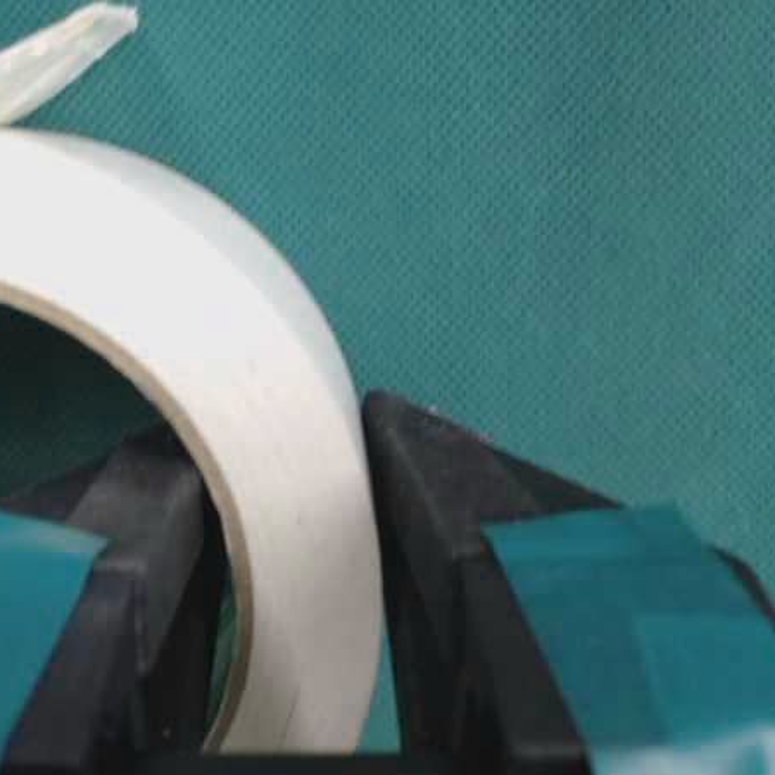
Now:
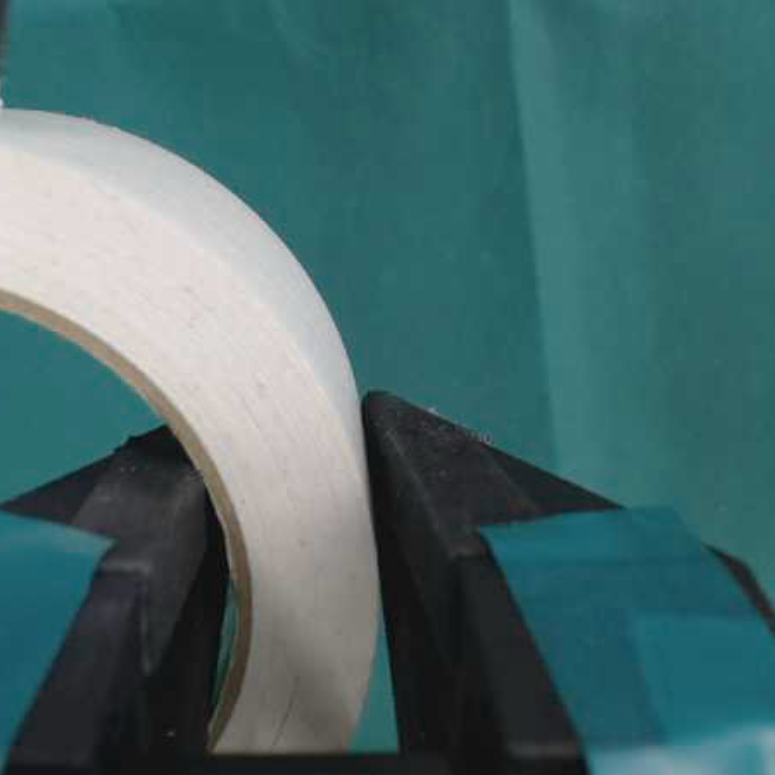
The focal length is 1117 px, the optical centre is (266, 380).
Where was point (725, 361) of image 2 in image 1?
out of view
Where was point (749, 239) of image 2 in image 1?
out of view
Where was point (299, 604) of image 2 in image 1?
moved
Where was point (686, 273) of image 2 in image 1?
out of view
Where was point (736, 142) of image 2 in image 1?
out of view
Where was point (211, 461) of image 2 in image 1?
moved
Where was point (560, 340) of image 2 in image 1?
out of view
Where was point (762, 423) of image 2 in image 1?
out of view
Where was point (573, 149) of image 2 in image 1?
out of view
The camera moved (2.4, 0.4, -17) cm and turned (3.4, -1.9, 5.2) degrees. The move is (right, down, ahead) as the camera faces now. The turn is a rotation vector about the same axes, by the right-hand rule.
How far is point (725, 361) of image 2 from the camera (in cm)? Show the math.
In image 1: out of view, so can't triangulate
Estimated depth ≈ 35.8 cm
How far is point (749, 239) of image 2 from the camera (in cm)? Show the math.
In image 1: out of view, so can't triangulate
Estimated depth ≈ 35.2 cm
